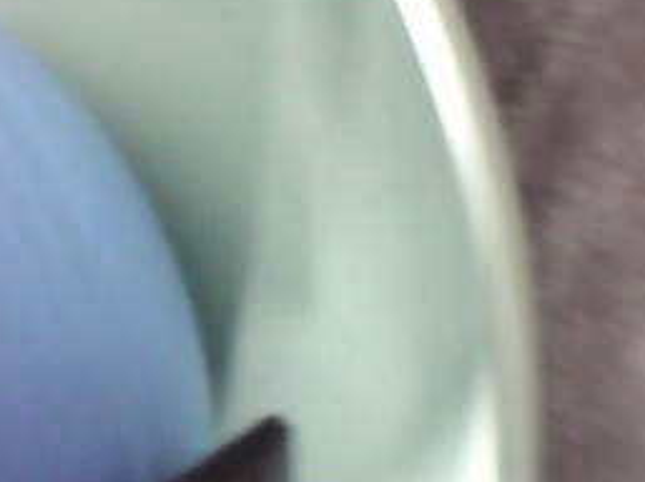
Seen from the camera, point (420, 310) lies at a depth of 5.2 inches.
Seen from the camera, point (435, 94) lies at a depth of 4.7 inches.
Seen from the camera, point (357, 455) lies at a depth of 5.7 inches.
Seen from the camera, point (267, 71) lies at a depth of 5.4 inches.
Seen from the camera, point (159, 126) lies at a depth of 5.9 inches.
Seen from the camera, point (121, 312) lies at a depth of 4.4 inches.
